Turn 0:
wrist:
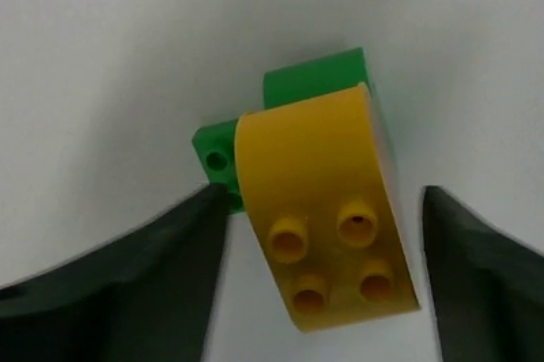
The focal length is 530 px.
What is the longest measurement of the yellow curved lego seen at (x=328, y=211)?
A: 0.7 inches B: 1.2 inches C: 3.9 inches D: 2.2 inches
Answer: D: 2.2 inches
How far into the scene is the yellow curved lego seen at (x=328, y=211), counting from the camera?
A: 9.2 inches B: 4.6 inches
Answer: B: 4.6 inches
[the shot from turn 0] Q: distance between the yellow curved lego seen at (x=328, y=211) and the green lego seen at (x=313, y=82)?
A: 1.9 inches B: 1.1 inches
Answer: A: 1.9 inches
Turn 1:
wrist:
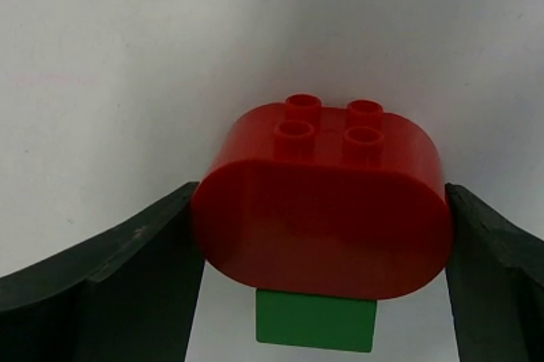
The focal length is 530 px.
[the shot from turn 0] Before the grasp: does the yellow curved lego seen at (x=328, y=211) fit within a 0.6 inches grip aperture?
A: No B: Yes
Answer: A: No
